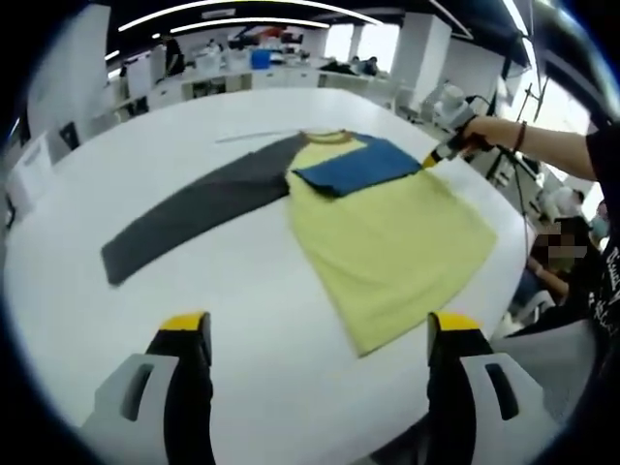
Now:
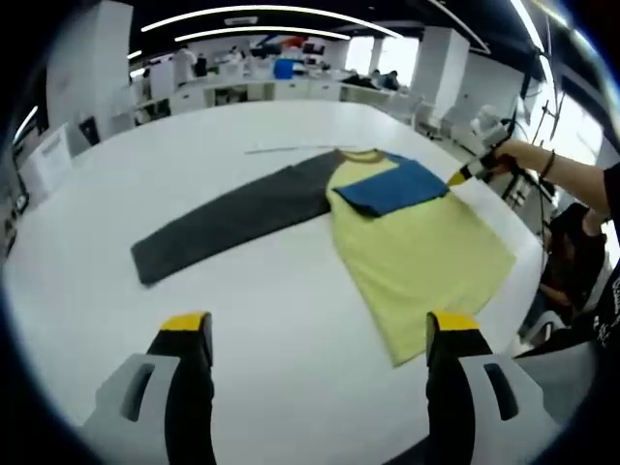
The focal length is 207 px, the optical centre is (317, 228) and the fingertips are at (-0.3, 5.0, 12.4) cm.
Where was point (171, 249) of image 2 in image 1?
[137, 246]
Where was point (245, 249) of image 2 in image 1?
[204, 238]
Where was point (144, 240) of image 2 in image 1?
[113, 240]
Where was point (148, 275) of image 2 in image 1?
[115, 275]
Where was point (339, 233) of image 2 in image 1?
[297, 216]
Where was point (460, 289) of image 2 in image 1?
[434, 273]
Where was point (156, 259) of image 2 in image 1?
[123, 257]
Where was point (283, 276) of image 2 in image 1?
[239, 263]
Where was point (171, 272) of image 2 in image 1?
[136, 269]
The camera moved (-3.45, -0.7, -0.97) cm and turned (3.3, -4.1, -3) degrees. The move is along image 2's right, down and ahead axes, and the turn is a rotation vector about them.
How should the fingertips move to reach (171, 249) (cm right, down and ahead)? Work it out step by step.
Match in image 1: (137, 246)
Lens distortion: too large to triangulate
Estimated depth ≈ 22.2 cm
Right of the camera ≈ -19.3 cm
Down from the camera ≈ 2.8 cm
Offset = (right, down, depth) − fingertips = (-19.3, 2.8, 22.2) − (-0.3, 5.0, 12.4) = (-19.0, -2.2, 9.8) cm
Between the fingers? no
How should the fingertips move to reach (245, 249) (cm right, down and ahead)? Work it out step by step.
Match in image 1: (204, 238)
Lens distortion: too large to triangulate
Estimated depth ≈ 24.2 cm
Right of the camera ≈ -8.9 cm
Down from the camera ≈ 2.6 cm
Offset = (right, down, depth) − fingertips = (-8.9, 2.6, 24.2) − (-0.3, 5.0, 12.4) = (-8.6, -2.4, 11.8) cm
Between the fingers? no
